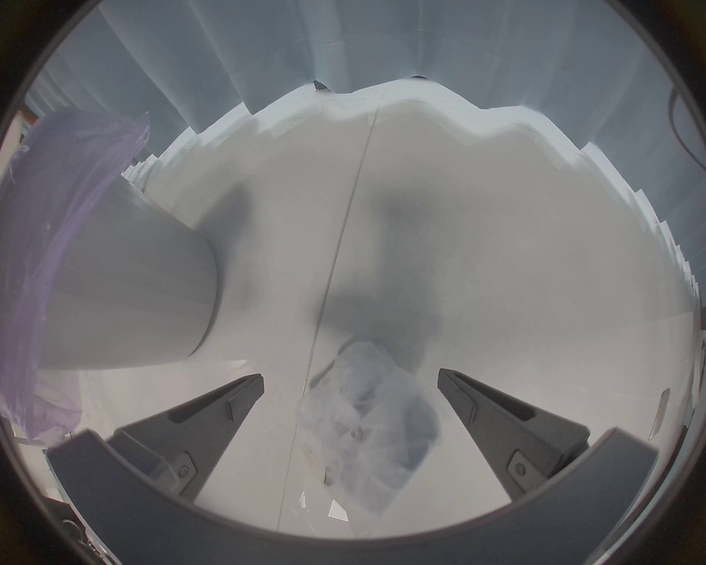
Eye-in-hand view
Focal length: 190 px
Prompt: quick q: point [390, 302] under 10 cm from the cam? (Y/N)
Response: N

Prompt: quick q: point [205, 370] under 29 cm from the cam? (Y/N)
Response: Y

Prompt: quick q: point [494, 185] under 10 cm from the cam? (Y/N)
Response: N

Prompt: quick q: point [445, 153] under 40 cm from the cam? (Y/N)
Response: Y

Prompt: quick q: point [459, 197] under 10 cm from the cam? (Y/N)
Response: N

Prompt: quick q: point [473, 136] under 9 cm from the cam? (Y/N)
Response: N

